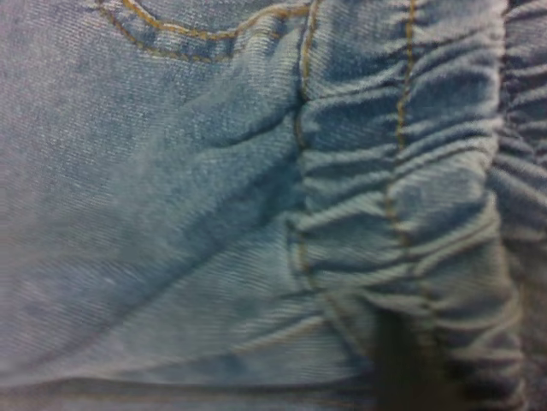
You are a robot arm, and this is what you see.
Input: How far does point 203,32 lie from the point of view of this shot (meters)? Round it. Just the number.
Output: 0.14
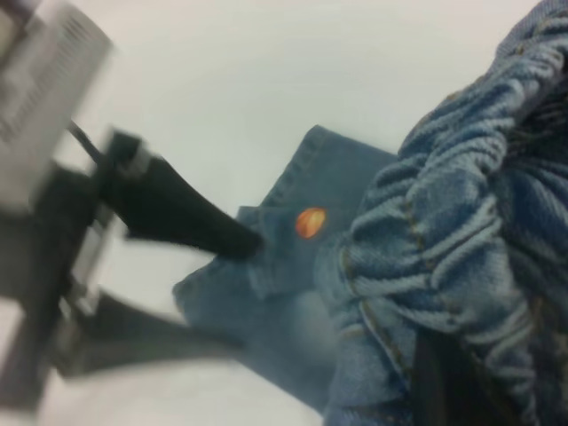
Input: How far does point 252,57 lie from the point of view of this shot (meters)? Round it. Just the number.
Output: 0.49
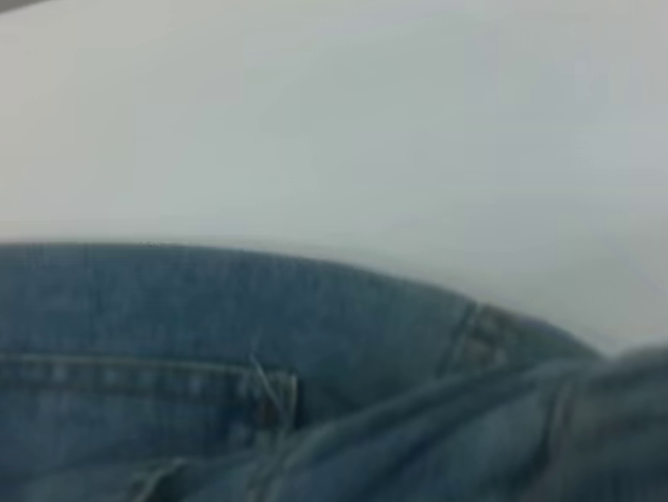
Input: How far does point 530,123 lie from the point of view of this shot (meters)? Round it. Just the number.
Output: 0.24
